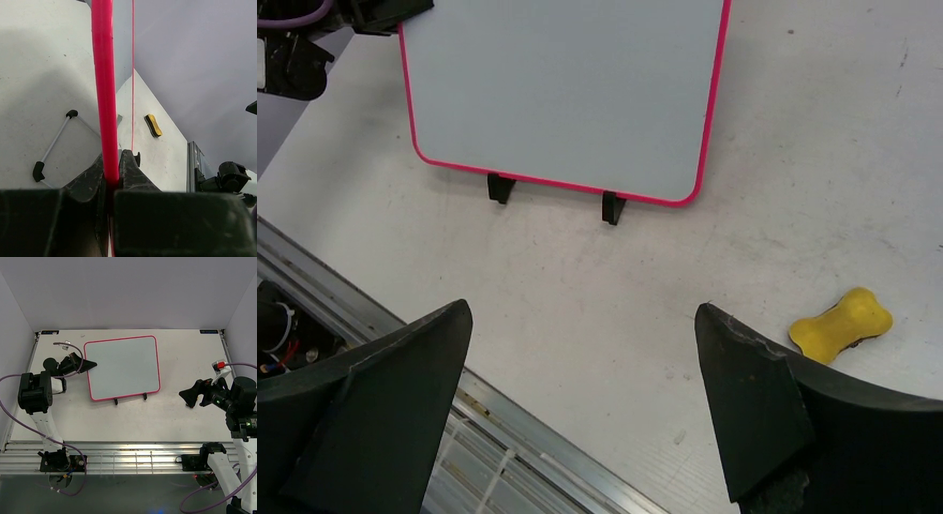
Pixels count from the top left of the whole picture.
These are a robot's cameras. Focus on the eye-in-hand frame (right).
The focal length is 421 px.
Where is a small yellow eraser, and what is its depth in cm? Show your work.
Position in the image: (841, 327)
Edge pixels: (830, 309), (852, 347)
Size in pixels = √((852 − 830)² + (347 − 309)²) = 44 px
Real size ≈ 3.4 cm
Distance from the camera = focal length × real size / size in pixels = 421 × 3.4 / 44 = 32.5 cm
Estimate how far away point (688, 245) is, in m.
0.42
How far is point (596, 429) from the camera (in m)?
0.39
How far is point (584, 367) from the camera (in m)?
0.41
